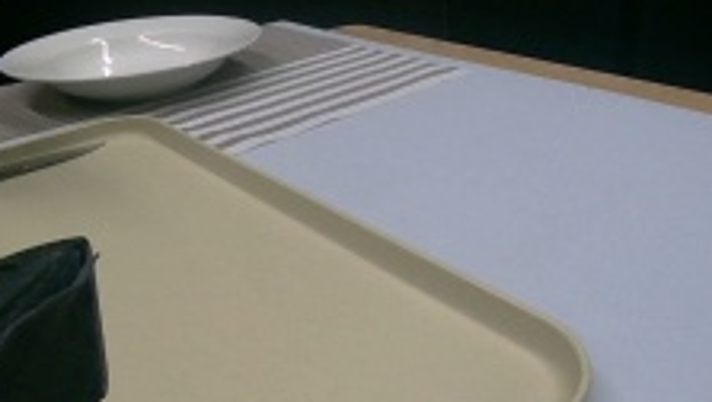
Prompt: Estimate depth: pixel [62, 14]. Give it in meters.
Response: Approximately 0.801 meters

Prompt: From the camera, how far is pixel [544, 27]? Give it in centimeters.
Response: Approximately 135.1 centimeters

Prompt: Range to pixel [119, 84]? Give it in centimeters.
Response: Approximately 52.4 centimeters

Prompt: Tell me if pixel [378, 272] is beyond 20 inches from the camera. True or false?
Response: False

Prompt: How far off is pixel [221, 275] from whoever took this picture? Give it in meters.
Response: Approximately 0.312 meters

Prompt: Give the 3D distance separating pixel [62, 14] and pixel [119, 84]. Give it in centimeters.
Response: Approximately 34.2 centimeters

